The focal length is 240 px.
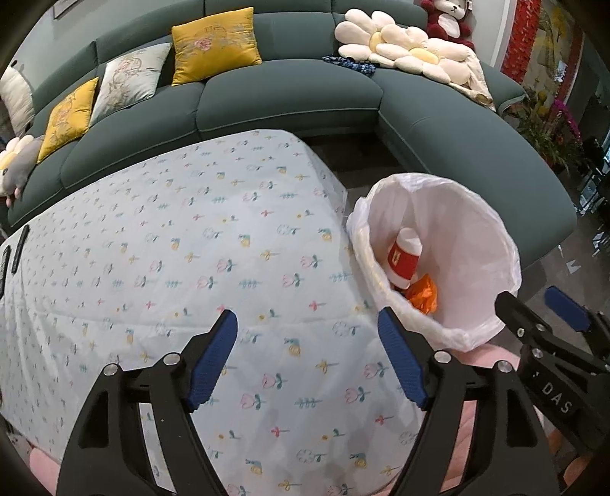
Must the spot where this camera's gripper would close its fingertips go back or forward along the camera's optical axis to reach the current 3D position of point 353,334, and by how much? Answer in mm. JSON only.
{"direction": "forward", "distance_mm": 86}

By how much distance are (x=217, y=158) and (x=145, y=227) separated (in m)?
0.172

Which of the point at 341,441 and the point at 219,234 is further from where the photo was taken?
the point at 219,234

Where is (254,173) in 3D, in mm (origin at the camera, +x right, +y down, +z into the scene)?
(-80, -115, 345)

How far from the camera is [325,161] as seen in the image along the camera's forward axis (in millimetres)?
1047

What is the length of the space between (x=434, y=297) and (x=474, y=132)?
0.598 metres

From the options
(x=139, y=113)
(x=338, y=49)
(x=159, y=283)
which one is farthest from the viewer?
(x=338, y=49)

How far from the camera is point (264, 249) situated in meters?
0.272

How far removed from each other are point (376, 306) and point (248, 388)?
0.503 ft

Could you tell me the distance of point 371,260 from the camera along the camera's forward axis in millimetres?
230

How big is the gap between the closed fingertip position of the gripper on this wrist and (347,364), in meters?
0.113

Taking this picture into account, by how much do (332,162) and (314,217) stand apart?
2.756 feet

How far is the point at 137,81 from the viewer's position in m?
0.638

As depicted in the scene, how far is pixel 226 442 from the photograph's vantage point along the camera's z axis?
15.5cm

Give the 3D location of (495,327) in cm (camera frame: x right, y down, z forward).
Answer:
(21.3, 9.0, 18.9)

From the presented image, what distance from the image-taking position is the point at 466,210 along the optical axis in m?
0.315

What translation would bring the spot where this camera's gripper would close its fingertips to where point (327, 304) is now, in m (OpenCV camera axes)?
(0.022, 0.023, 0.105)

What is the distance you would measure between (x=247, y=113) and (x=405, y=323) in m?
0.770

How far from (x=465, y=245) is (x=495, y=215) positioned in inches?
3.20

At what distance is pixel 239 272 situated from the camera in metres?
0.256

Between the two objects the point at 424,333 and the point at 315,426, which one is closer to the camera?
the point at 315,426

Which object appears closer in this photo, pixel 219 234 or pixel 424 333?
pixel 424 333

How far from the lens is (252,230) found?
28.7 centimetres

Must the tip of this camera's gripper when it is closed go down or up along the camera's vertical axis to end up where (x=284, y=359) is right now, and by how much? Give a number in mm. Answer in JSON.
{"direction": "down", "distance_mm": 72}

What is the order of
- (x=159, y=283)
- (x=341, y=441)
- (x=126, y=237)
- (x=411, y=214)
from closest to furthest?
(x=341, y=441)
(x=159, y=283)
(x=126, y=237)
(x=411, y=214)

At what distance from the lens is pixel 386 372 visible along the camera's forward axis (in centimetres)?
19.5

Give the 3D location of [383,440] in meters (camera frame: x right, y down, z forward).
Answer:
(0.074, 0.183, 0.158)
